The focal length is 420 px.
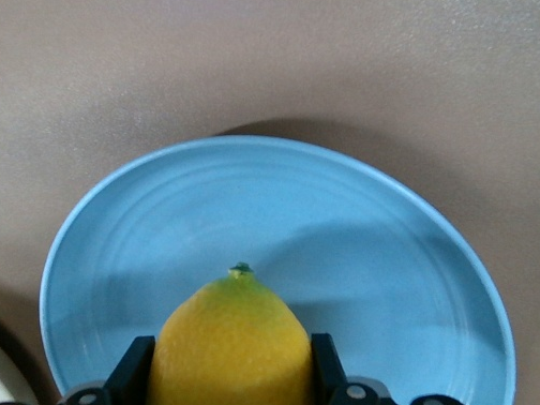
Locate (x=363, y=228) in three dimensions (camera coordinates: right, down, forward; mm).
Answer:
(37, 11, 167)

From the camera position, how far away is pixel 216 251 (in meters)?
0.19

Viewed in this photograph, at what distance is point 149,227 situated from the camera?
188 mm

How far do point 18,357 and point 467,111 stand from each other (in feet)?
0.92

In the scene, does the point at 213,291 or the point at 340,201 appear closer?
the point at 213,291

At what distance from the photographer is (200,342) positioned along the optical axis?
12.3 centimetres

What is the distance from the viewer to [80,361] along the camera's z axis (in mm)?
209

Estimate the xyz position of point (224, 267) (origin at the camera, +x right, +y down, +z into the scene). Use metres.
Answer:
(-0.021, 0.030, 0.189)

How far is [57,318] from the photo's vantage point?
7.87 inches

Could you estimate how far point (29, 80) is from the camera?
0.627 feet

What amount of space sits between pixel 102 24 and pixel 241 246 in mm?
114

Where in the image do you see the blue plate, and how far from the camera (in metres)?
(364, 252), 0.171 metres

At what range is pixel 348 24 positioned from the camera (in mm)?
157

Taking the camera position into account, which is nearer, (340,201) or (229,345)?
(229,345)

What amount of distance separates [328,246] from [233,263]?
4.4cm

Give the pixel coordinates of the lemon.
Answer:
(227, 371)

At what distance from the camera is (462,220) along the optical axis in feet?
0.56

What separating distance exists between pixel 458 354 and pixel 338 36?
13.5 cm

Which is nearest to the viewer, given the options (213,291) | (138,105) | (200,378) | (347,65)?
(200,378)
